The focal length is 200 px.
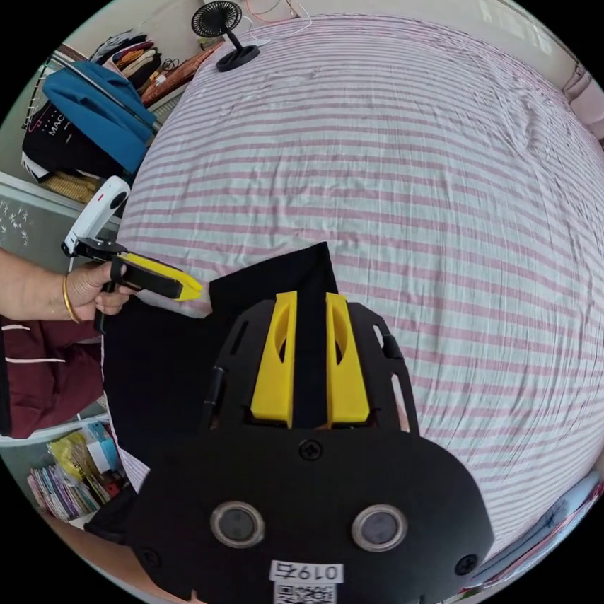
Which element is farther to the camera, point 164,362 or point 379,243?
point 164,362

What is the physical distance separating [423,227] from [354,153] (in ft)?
0.653

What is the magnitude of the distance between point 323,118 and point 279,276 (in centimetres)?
37.7

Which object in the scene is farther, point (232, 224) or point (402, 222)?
point (232, 224)

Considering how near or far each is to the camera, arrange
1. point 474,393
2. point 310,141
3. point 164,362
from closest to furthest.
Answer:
1. point 474,393
2. point 310,141
3. point 164,362

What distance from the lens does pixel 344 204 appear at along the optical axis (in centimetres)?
31.9

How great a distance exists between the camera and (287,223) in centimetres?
34.4

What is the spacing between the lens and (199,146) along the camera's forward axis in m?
0.425

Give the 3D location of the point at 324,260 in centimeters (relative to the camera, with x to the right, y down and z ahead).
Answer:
(3.8, -6.9, 32.5)

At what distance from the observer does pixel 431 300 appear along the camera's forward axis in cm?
27.3

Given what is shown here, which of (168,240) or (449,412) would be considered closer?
(449,412)

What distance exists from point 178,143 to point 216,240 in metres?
0.461

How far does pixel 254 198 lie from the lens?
0.365 metres

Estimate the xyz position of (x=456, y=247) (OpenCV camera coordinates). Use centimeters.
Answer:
(25.6, -8.9, 25.9)

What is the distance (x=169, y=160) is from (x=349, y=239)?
2.092 feet

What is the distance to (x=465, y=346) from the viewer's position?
0.248 meters

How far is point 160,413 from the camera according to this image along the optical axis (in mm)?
389

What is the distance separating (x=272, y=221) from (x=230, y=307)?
0.588 feet

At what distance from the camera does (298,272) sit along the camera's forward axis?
33.4 cm

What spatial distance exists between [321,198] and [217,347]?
33.2cm

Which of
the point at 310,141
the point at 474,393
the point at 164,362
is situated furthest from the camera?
the point at 164,362

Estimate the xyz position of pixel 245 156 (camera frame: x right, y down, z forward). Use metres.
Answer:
(-0.135, -0.334, 0.376)

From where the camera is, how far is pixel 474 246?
0.249m
